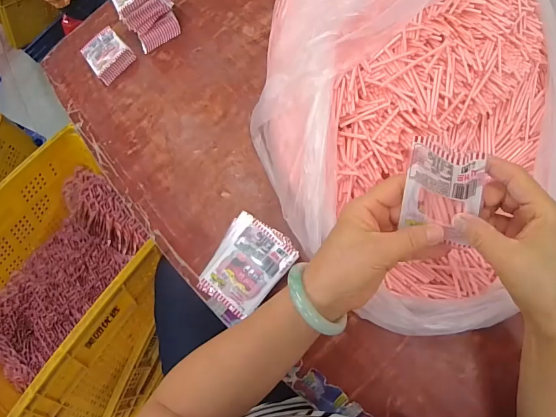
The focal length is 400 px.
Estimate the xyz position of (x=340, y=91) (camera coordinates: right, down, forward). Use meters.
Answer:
(0.069, -0.130, 0.427)

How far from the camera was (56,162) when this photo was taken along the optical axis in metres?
0.82

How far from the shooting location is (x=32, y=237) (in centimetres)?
82.7

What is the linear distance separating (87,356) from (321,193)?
1.637ft

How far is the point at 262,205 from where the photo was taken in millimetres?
494

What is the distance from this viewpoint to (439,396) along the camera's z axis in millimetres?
389

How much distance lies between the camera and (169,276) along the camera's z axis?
59.0 centimetres

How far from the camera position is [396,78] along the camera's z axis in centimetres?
41.8

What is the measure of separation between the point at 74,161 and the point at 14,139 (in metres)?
0.34

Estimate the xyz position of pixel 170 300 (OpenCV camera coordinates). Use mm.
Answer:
(-164, 143, 581)

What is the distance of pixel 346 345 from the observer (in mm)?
433

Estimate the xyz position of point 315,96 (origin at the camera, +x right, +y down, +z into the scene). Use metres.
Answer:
(0.039, -0.116, 0.401)

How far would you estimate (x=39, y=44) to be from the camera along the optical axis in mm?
1324

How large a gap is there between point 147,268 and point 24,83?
1.74 m

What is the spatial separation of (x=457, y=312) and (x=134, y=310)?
0.55m

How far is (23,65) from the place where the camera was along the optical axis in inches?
72.08

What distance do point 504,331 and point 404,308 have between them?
134mm

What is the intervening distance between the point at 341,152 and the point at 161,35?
0.39m
